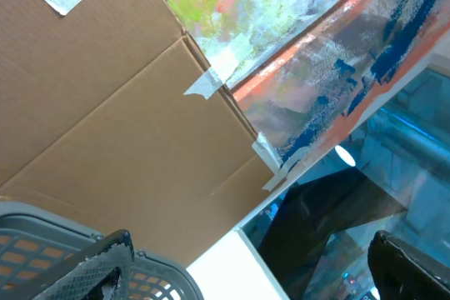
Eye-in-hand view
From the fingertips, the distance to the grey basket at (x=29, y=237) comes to 15.9 inches.
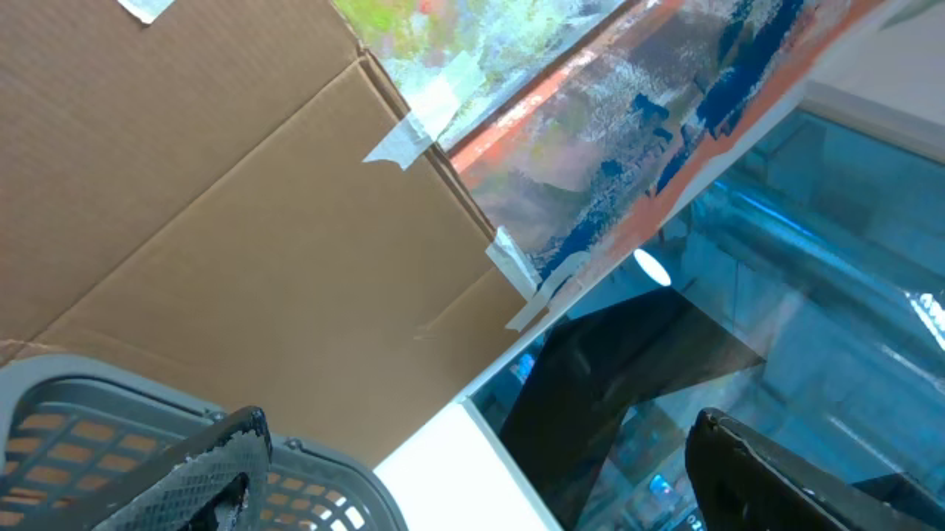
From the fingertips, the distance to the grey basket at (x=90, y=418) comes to 15.8 inches.
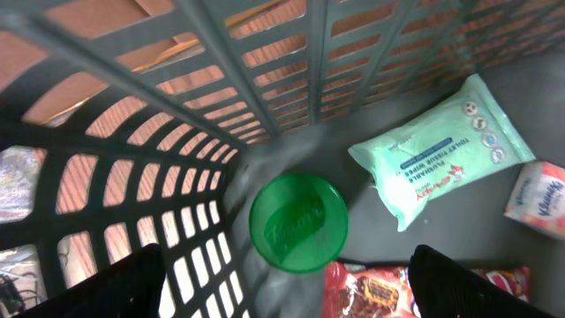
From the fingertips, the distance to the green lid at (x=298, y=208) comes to 3.5 inches.
